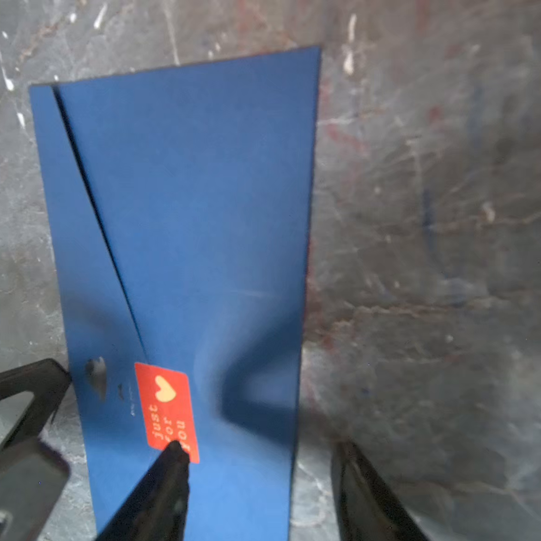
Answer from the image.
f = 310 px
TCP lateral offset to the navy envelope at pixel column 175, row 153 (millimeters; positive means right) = -28
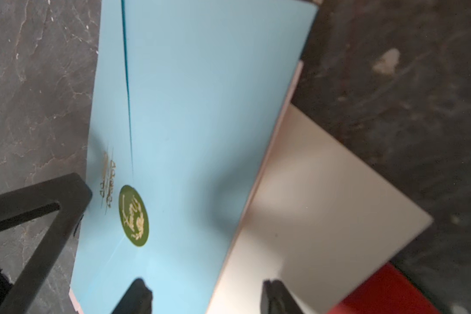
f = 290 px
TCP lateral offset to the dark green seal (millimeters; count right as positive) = -45
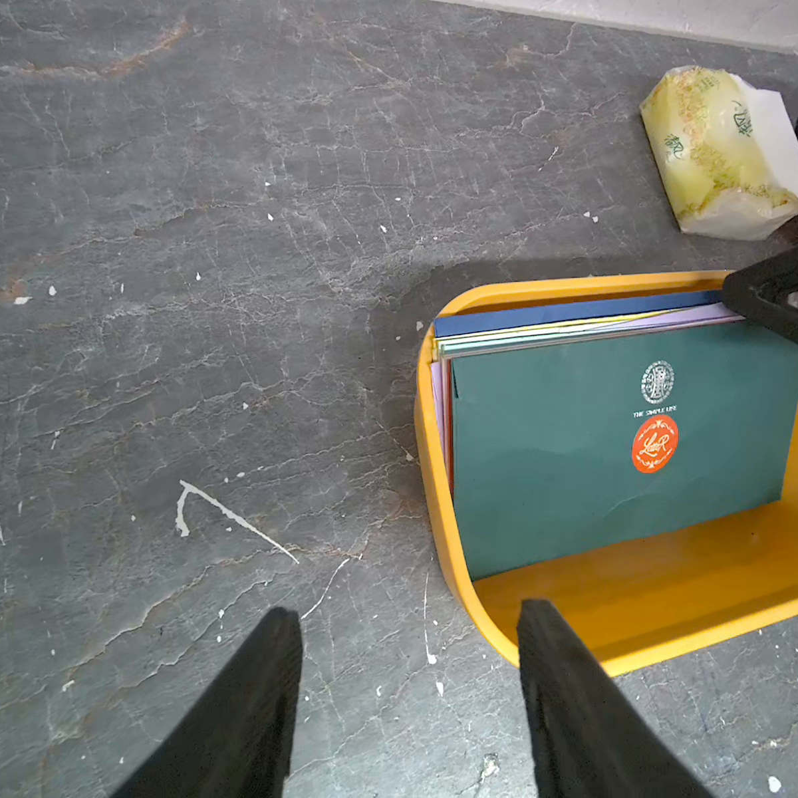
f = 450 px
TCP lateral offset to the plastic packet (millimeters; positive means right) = 241
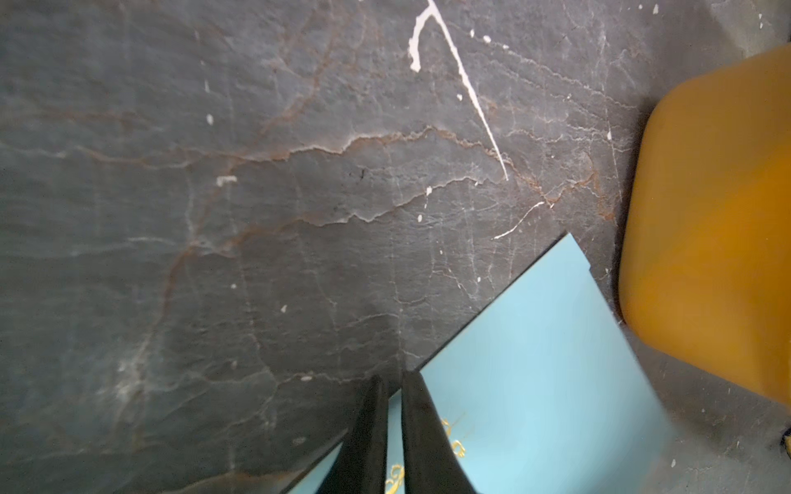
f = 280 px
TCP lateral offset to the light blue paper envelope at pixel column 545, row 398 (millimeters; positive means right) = 74
